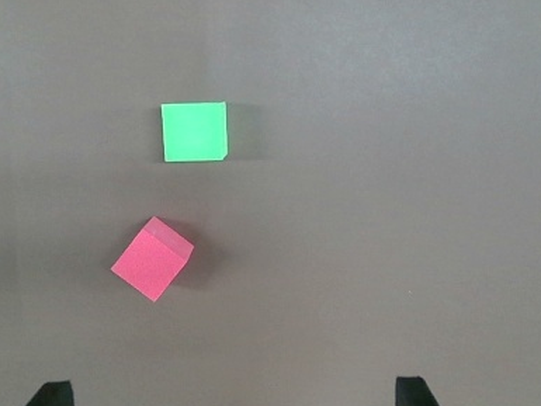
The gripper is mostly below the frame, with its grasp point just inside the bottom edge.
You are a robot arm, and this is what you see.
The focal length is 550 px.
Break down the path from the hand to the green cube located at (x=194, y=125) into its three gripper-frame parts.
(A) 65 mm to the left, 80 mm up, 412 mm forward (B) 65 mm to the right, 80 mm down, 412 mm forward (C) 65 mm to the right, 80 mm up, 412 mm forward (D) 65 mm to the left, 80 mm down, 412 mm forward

(A)

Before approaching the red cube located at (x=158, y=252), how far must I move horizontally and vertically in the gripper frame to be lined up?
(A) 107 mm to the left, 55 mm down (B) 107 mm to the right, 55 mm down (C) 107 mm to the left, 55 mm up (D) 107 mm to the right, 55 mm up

(A)

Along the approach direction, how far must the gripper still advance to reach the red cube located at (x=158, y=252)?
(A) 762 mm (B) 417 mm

(B)

